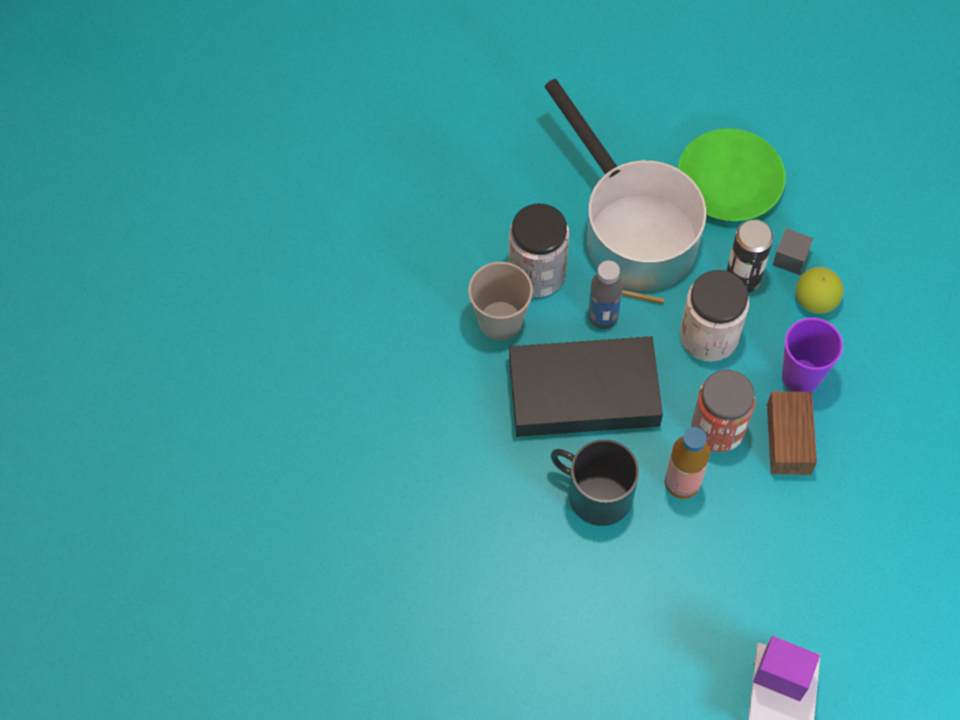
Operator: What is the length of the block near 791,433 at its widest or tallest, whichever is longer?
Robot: 0.12 m.
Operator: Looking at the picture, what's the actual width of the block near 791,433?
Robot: 0.06 m.
